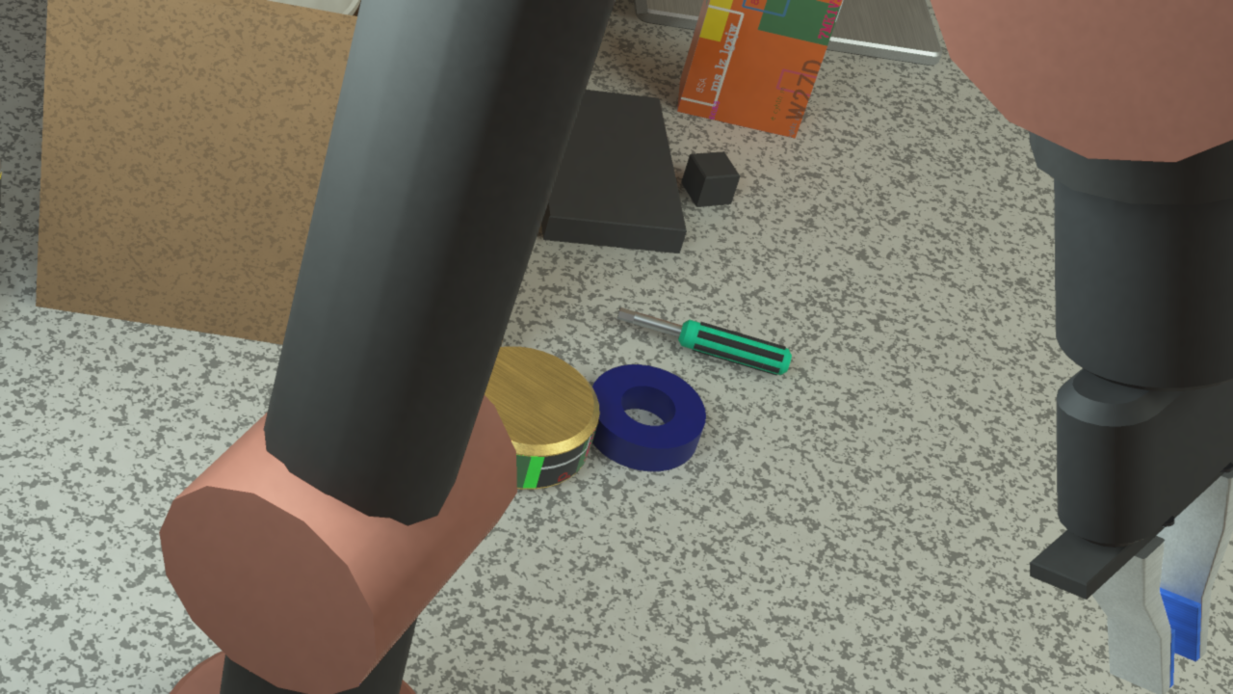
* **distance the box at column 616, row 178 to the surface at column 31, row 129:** 366 mm.
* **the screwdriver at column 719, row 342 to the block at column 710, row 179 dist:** 148 mm.
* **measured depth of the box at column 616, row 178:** 1298 mm.
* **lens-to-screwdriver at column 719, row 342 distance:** 1210 mm.
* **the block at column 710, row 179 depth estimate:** 1313 mm.
